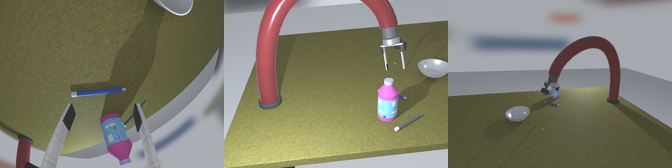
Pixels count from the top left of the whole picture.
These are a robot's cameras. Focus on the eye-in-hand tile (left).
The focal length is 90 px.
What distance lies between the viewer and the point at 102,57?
0.501 ft

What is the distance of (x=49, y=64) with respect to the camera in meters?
0.130

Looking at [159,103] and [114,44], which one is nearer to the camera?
[114,44]

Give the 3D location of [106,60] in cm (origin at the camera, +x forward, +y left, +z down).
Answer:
(15.8, 1.0, -4.2)

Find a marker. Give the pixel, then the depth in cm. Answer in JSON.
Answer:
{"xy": [97, 91], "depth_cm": 18.2}

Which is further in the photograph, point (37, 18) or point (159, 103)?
point (159, 103)

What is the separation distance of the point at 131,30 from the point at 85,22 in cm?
7.8

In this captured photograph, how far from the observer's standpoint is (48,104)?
0.177 meters

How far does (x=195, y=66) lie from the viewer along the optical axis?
10.11 inches

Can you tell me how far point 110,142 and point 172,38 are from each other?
0.296m

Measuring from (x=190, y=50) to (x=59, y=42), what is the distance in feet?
1.140

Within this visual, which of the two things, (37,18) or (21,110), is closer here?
(37,18)

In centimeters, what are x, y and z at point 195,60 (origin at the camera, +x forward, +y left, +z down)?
(23.7, -33.1, -9.3)

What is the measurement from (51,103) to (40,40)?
0.472ft

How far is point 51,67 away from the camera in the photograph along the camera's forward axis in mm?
134

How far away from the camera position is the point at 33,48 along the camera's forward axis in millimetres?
103

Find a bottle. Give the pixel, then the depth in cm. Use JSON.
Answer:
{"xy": [116, 138], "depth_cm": 19.6}

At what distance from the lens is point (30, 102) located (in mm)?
157

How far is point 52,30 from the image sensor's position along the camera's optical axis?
0.100 meters
